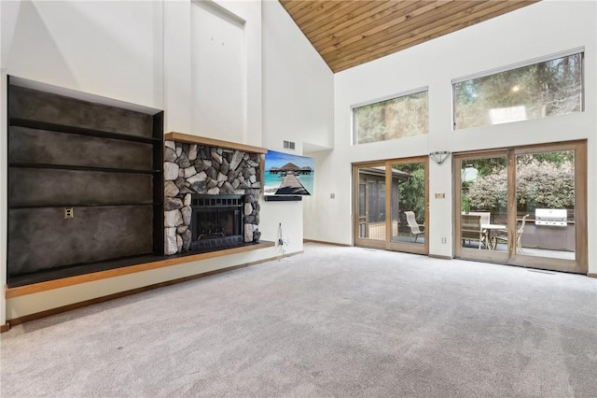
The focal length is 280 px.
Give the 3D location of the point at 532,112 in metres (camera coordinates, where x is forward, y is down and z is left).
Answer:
(4.86, -1.48, -4.00)

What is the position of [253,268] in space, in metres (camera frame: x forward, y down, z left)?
(4.94, 1.21, 0.79)

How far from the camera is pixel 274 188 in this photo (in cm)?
547

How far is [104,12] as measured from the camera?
335 centimetres

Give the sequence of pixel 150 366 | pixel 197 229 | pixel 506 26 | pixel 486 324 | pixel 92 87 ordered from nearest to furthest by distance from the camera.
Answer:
1. pixel 150 366
2. pixel 486 324
3. pixel 92 87
4. pixel 197 229
5. pixel 506 26

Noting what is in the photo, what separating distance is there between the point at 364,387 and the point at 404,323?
1084mm

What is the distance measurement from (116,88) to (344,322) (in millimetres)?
3761

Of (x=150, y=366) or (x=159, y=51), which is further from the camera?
(x=159, y=51)

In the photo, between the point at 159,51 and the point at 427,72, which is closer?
the point at 159,51

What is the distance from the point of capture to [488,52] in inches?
203

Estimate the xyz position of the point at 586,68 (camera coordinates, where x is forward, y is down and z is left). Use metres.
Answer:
(4.38, -2.00, -4.43)

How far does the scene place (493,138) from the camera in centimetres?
514

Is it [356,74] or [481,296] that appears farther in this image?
[356,74]

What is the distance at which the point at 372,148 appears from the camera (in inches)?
263

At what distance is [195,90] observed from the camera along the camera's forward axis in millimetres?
4352

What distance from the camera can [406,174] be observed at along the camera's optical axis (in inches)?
248

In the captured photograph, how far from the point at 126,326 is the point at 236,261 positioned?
2297mm

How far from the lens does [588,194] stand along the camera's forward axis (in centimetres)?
440

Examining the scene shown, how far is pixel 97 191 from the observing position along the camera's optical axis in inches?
140

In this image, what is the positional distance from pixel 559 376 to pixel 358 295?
189cm

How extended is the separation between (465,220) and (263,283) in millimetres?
4128

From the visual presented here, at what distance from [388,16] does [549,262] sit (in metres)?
5.25

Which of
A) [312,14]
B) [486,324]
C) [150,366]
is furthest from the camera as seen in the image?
[312,14]
